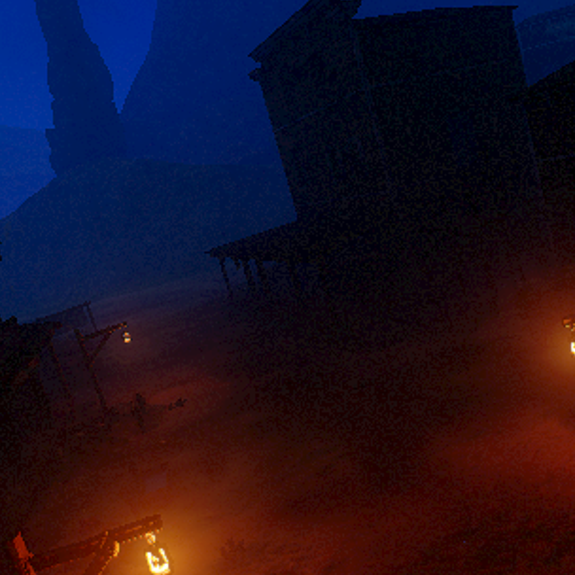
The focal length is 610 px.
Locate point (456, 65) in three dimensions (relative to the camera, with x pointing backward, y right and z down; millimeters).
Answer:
(-23641, 6989, -9142)

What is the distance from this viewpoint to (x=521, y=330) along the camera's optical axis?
18.5m

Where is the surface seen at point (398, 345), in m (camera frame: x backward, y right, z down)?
(-20.78, 3.93, 1.97)

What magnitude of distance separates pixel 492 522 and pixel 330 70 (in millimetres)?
19268

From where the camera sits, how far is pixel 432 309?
2376 cm

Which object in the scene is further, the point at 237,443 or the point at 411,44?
the point at 411,44

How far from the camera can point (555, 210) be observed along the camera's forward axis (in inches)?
712

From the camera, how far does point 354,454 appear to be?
46.4 feet

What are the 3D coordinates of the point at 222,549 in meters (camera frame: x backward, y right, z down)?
(-12.17, -1.14, 4.98)

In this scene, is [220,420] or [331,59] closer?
[220,420]

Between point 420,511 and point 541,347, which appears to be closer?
point 420,511

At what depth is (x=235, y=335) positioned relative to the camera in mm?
29486

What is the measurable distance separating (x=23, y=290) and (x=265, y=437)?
66508 millimetres

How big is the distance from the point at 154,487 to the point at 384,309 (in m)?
10.9

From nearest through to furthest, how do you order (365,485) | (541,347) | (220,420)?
(365,485) < (541,347) < (220,420)

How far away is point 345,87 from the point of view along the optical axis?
2367cm

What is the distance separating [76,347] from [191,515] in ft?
59.9

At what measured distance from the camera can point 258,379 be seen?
21966 millimetres

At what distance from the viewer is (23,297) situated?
247 feet

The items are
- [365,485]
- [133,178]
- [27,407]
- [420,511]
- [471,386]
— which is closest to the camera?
[420,511]

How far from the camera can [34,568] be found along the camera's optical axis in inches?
298

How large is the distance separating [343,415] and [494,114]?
15.3 meters

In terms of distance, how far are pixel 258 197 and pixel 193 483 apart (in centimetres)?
5462
